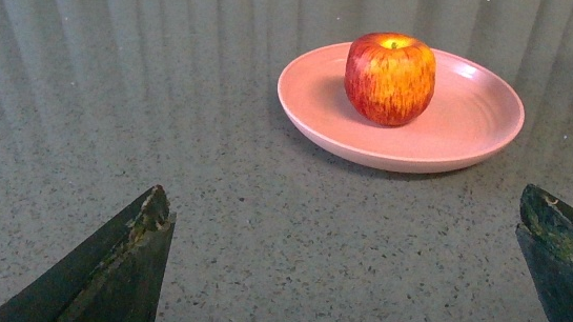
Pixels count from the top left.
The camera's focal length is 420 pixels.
**Question:** What's the forward offset of the apple from the fingertips along the tool axis?
**Answer:** 190 millimetres

**Question:** Does the apple lie left or right of the jaws?
**Answer:** right

